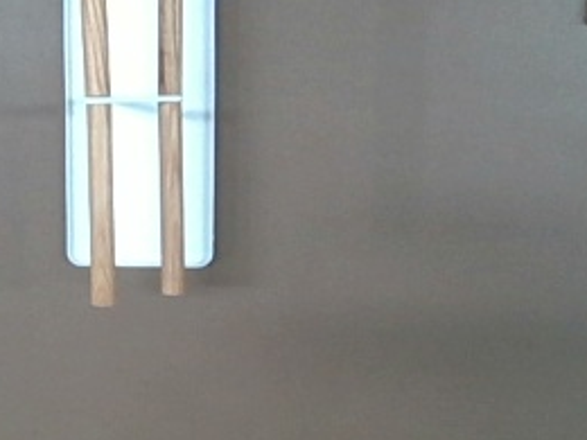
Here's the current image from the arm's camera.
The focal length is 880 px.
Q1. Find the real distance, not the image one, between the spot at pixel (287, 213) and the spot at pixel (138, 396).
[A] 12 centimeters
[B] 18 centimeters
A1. B

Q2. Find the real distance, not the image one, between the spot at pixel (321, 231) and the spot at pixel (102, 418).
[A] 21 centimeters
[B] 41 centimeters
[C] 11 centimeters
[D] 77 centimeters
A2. A

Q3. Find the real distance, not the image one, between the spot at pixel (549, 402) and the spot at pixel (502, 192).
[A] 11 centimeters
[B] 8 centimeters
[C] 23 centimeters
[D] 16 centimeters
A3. D

